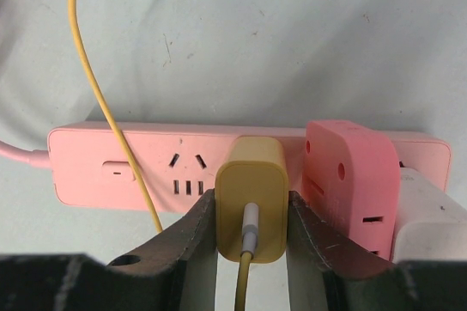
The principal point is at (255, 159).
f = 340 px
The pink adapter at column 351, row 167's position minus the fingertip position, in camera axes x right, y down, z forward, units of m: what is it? [0.033, -0.014, -0.039]
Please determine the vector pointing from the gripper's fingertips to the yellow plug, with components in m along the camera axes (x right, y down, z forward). [0.000, -0.011, -0.026]
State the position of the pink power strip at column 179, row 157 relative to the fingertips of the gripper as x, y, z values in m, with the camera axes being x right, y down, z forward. [-0.037, -0.018, 0.019]
